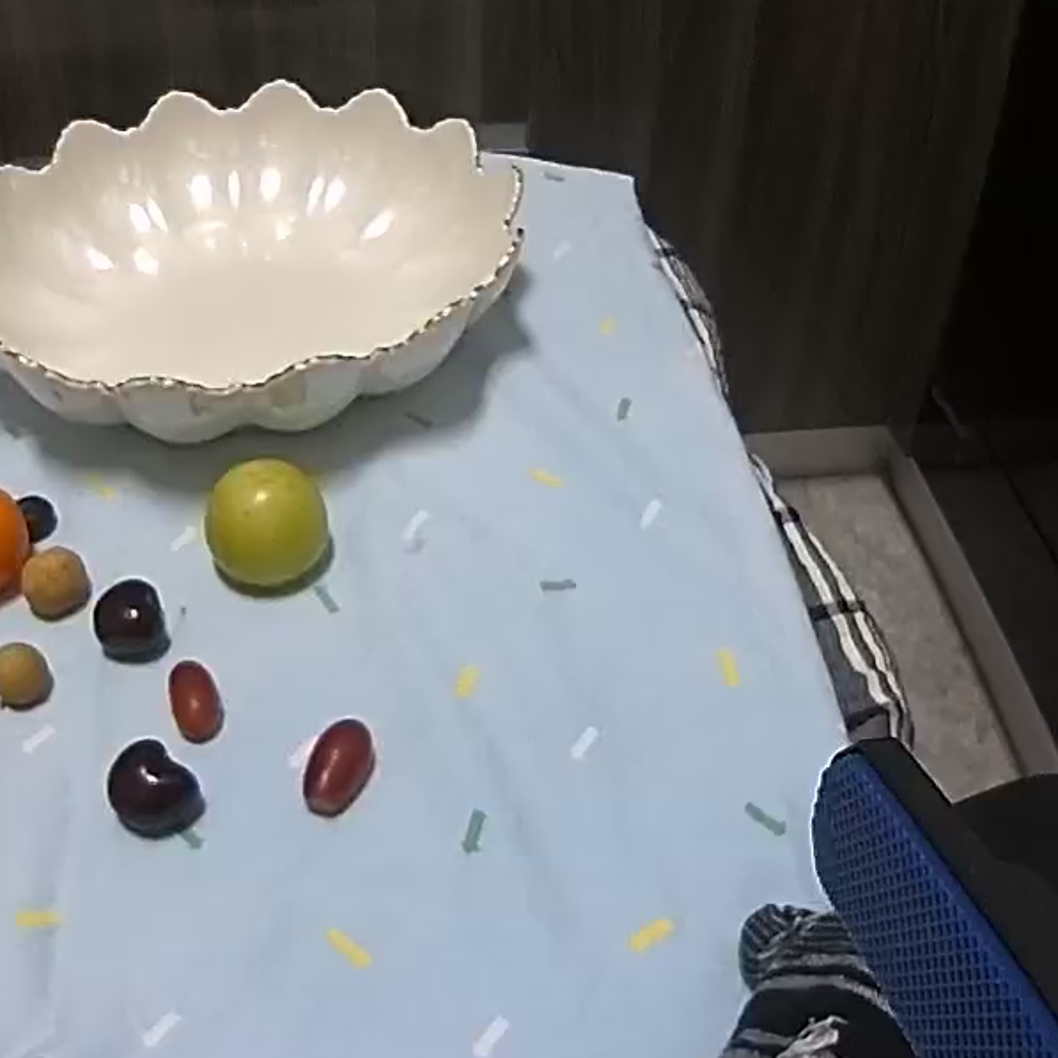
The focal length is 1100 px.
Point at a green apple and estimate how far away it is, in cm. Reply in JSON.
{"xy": [263, 511], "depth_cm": 40.7}
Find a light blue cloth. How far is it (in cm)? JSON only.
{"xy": [272, 1039], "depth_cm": 28.3}
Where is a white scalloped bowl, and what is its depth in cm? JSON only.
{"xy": [202, 272], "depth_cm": 59.2}
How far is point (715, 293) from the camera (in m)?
0.941
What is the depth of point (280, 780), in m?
0.356
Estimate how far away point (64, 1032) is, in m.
0.281
